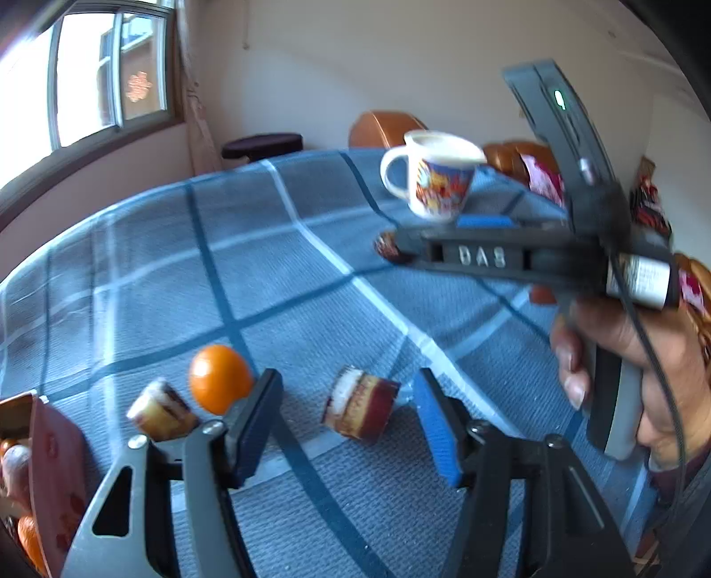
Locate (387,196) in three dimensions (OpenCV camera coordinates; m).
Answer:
(0.053, -0.143, 0.341)

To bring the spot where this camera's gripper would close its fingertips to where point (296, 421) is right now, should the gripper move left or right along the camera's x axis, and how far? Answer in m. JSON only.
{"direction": "left", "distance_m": 0.028}

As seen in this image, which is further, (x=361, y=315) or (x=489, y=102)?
(x=489, y=102)

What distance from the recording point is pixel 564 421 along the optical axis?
0.130m

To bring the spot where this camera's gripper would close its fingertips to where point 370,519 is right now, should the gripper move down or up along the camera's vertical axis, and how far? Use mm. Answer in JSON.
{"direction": "down", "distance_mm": 67}

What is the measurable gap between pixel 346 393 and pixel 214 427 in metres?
0.062

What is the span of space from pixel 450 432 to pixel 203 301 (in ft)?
0.650

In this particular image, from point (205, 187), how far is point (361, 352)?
252mm

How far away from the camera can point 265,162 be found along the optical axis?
0.297 metres

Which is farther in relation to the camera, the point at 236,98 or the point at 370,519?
the point at 236,98

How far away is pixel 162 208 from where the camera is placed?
234 mm

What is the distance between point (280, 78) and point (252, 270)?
7.554 feet

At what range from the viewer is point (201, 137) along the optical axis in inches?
64.03

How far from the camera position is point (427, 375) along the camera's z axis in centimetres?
10.7

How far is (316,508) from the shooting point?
0.335 ft

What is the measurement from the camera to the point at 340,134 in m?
1.986

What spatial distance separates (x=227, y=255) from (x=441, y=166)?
0.242 metres

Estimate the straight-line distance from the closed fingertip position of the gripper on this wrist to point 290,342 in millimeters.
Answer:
60

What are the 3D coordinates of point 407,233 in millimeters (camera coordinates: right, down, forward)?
(40, -47, 174)

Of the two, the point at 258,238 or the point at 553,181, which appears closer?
the point at 258,238

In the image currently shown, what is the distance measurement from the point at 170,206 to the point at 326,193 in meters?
0.185

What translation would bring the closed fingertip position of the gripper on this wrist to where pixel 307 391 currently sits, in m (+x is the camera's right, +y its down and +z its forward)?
(-0.023, 0.016, 0.020)

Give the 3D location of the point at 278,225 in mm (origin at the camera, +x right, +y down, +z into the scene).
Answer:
(-73, -84, 275)

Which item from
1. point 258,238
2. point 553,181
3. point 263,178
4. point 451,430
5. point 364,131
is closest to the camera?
point 451,430

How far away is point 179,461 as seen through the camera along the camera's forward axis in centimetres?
6.1

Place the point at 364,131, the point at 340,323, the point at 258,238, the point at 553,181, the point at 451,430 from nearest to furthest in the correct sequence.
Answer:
the point at 451,430 < the point at 340,323 < the point at 258,238 < the point at 364,131 < the point at 553,181

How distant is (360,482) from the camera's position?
11.3 cm
